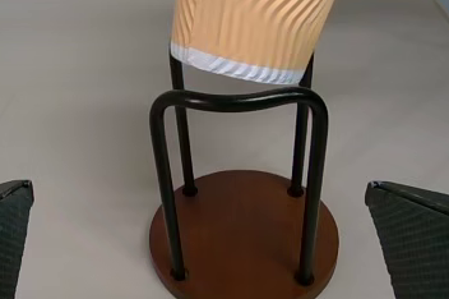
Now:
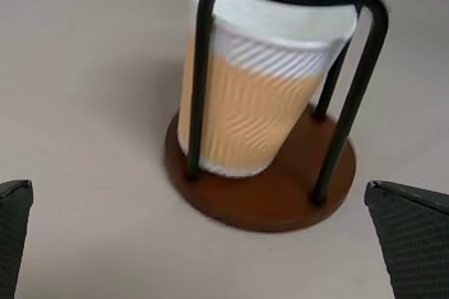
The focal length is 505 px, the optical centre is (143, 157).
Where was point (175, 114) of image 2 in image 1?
[157, 209]
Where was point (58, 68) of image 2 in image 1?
[40, 178]
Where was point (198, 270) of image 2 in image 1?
out of view
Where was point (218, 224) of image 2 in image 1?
out of view
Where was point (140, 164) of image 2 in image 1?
[128, 265]
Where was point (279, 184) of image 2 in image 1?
[266, 268]
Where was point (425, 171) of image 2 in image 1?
hidden
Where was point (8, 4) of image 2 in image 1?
out of view
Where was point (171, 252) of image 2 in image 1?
out of view
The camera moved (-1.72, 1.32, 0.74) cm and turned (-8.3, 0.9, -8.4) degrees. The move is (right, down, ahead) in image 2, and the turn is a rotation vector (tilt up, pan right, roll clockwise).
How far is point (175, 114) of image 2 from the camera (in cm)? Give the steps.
Match in image 1: (157, 209)
Lens distortion: small
Without the rotation = (157, 209) rotated by (8.3, -0.9, 8.4) degrees = (147, 137)
Shift in x = 147 − 175 = -28 px
Pixels from centre = 147 − 143 = 4 px
Depth = (focal length × move right − pixels from centre × move ahead) / shift = (505 × (-1.72) − 4 × 0.74) / (-28) = (-868.6 − 2.96) / (-28) = -871.56 / (-28) = 31.1 cm
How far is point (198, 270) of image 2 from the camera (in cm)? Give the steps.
Match in image 1: out of view, so can't triangulate
Estimated depth ≈ 23.8 cm
